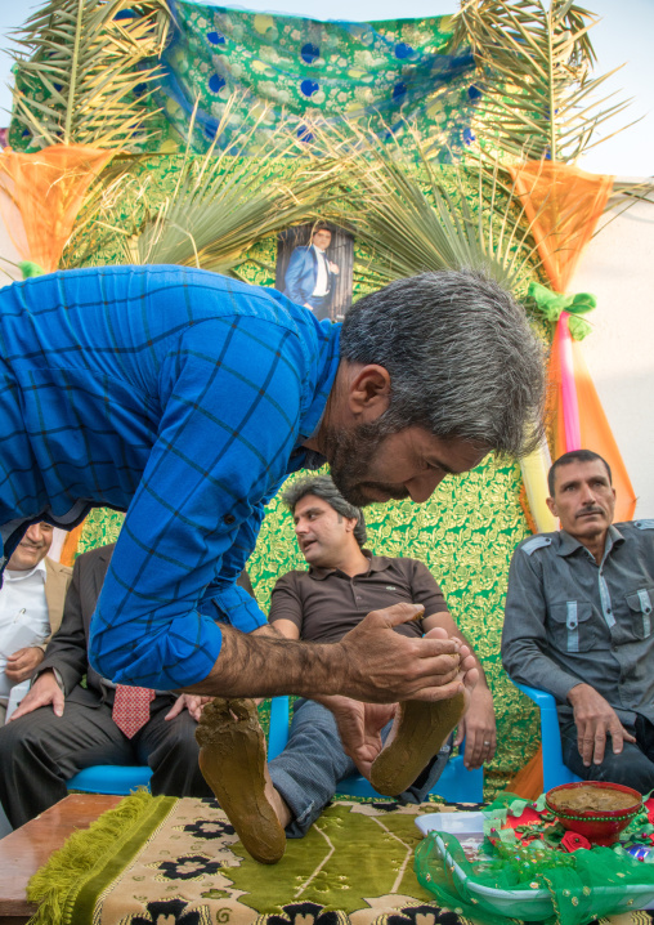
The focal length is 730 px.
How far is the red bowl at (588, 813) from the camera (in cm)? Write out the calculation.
Edge pixels: (546, 803), (642, 803)
Physical size ≈ 22.1 cm
Size in the image = 642 − 546 = 96 px
Distance from the camera = focal length × physical size ÷ size in the image = 730 × 22.1 ÷ 96 = 168.1 cm
